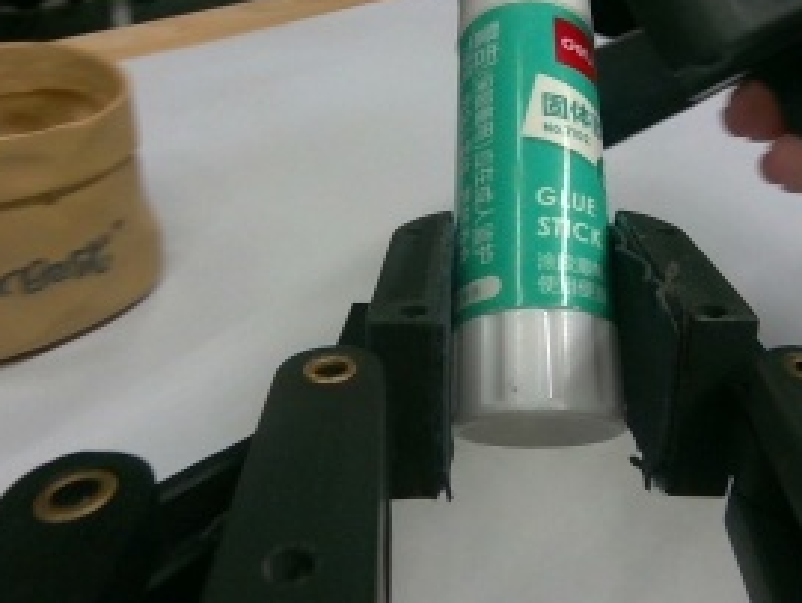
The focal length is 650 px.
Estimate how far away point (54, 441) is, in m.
0.186
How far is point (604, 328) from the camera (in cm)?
8.1
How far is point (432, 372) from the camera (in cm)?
7.0
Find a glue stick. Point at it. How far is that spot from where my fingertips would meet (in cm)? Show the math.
Where the fingertips would meet: pixel (527, 290), depth ~ 11.4 cm
Glue stick: pixel (536, 331), depth ~ 7.7 cm
Forward = object depth - fingertip depth = 7.7 - 11.4 = -3.7 cm
Right of the fingertips ~ -0.2 cm
Down from the fingertips ~ 0.2 cm
Straight-line distance = sqrt(forward**2 + right**2 + down**2) = sqrt((-3.7)**2 + (-0.2)**2 + 0.2**2) = 3.7 cm
